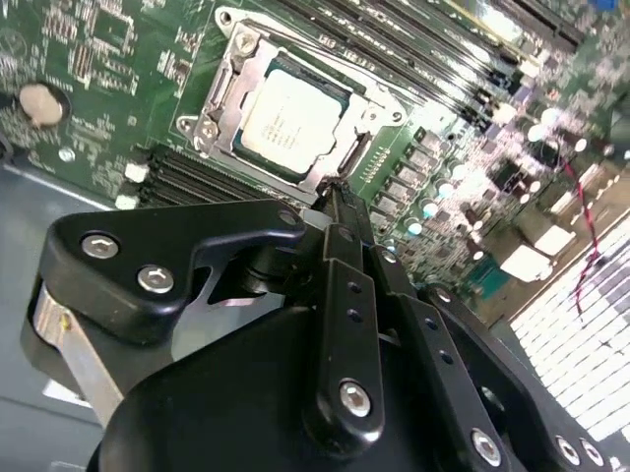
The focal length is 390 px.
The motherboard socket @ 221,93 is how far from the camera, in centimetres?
about 19.0cm
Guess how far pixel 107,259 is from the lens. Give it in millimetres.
about 72mm
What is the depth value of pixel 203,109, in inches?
about 7.7in
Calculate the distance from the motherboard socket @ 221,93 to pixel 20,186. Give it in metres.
about 0.120m
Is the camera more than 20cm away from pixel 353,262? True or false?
false
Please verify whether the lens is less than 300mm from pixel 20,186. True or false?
true
